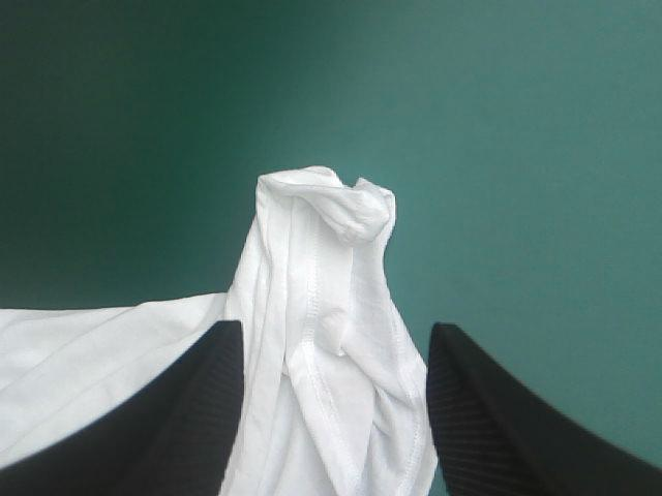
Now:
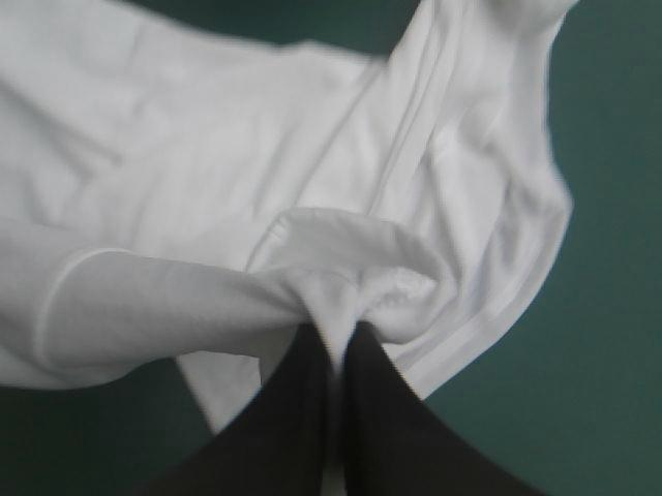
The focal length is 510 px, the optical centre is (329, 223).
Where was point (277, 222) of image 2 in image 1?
hidden
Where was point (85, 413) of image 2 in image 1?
out of view
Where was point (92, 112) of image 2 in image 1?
out of view
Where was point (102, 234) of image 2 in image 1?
out of view
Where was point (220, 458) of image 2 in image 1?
on the gripper
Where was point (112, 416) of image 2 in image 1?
out of view
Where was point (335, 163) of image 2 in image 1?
hidden
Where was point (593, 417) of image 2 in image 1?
out of view
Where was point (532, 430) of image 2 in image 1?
out of view
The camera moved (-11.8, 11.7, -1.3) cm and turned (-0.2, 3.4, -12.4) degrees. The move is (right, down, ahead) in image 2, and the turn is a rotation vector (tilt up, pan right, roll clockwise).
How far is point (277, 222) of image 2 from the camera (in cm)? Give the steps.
Match in image 1: hidden, so can't triangulate
Estimated depth ≈ 30.0 cm
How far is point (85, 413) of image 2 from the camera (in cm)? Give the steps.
Match in image 1: out of view, so can't triangulate
Estimated depth ≈ 28.4 cm
